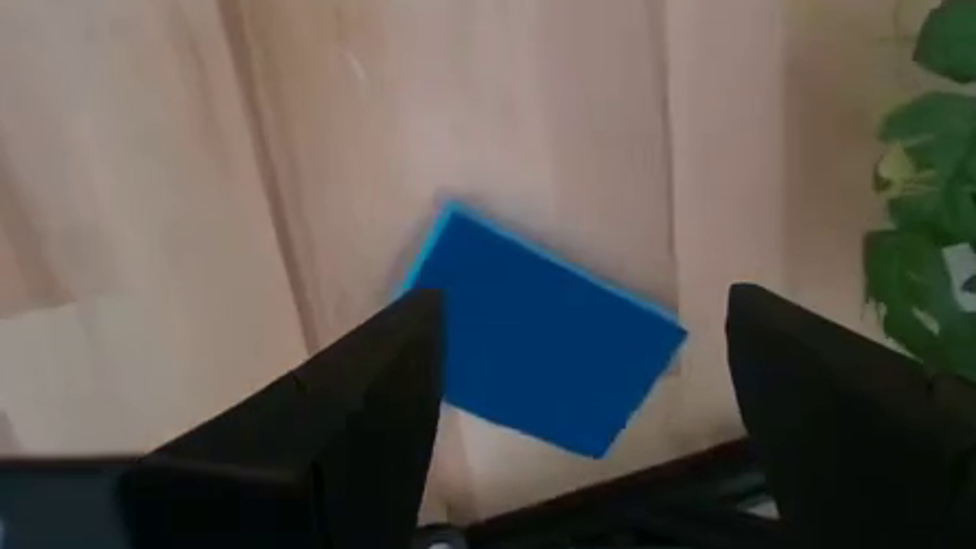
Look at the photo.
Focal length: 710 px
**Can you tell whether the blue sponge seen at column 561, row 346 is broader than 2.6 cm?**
yes

